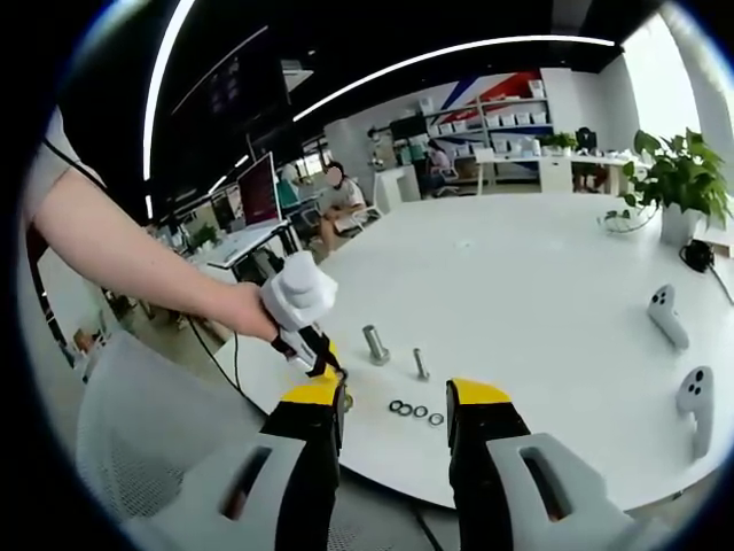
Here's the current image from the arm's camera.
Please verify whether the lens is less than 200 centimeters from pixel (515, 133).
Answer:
Nope
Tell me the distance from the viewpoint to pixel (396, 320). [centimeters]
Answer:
~45.0 centimeters
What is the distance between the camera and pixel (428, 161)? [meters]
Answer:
~4.098 meters
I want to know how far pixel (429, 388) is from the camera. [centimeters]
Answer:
~30.0 centimeters
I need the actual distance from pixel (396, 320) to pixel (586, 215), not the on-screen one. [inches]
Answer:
~30.2 inches
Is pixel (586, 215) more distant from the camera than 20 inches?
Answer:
Yep
